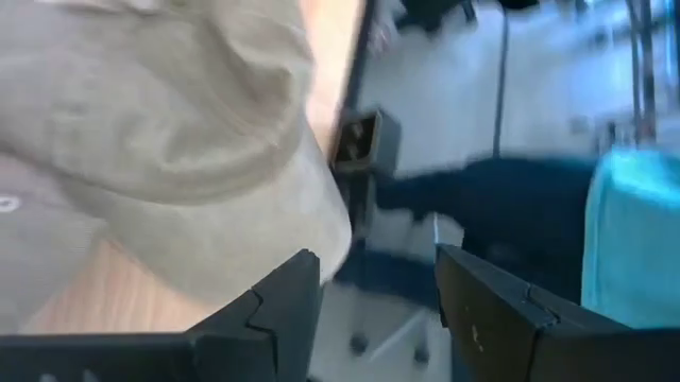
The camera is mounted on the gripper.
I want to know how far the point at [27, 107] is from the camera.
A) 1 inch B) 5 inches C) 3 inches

B) 5 inches

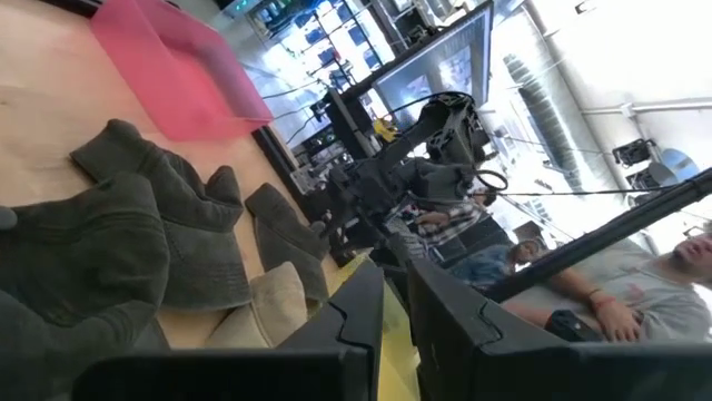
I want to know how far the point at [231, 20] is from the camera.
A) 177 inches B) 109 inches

A) 177 inches

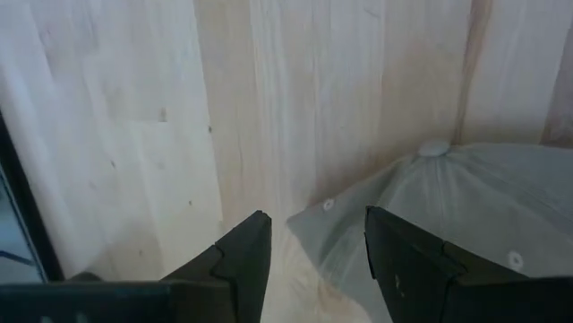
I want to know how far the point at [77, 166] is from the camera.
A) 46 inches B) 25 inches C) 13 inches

C) 13 inches

